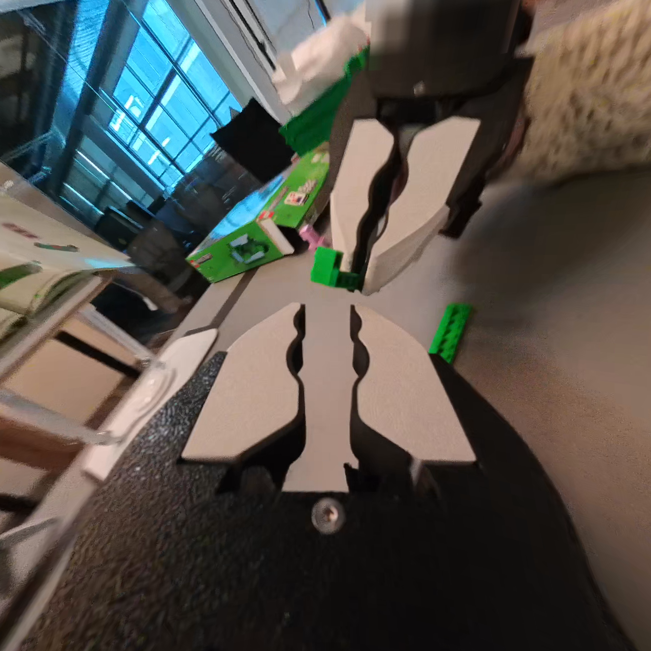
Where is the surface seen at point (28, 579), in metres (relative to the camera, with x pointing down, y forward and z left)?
(0.273, 0.293, 0.318)

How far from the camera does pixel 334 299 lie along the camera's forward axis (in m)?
0.300

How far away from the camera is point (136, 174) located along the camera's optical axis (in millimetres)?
4677

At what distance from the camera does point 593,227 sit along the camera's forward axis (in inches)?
6.91

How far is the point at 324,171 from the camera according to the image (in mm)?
479

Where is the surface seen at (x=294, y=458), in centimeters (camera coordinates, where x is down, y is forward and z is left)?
(3.7, 7.6, 0.9)

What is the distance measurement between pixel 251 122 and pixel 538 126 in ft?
5.168

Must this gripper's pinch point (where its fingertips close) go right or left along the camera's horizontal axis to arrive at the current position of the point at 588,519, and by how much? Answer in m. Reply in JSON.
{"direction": "right", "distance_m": 0.099}

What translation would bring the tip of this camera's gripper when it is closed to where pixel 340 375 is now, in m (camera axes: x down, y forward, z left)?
(0.050, 0.079, -0.012)

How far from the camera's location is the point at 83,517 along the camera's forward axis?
0.310 meters

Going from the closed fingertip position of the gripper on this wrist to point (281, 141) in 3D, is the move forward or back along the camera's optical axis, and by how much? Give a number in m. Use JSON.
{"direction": "forward", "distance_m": 1.308}

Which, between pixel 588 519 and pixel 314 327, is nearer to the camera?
pixel 588 519

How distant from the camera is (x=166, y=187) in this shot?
15.461 feet

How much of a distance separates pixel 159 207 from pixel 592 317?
226.45 inches

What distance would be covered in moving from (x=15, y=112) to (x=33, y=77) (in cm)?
52.3

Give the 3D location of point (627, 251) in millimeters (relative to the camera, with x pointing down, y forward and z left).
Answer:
(-42, 154, -171)

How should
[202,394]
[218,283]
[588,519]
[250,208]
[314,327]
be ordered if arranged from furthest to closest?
[218,283], [250,208], [314,327], [588,519], [202,394]

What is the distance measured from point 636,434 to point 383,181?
0.158 m

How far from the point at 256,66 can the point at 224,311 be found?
449.4 centimetres

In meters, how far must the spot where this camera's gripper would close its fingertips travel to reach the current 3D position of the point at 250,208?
0.450

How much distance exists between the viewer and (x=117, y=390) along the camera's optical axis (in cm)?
306.4

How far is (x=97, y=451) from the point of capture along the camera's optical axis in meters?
0.395

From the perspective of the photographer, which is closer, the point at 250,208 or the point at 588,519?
the point at 588,519

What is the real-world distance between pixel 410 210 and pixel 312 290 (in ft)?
0.719

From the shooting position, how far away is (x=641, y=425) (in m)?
0.111

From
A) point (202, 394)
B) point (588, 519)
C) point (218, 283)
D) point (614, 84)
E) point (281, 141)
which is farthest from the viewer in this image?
point (281, 141)

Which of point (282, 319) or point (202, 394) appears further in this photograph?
point (282, 319)
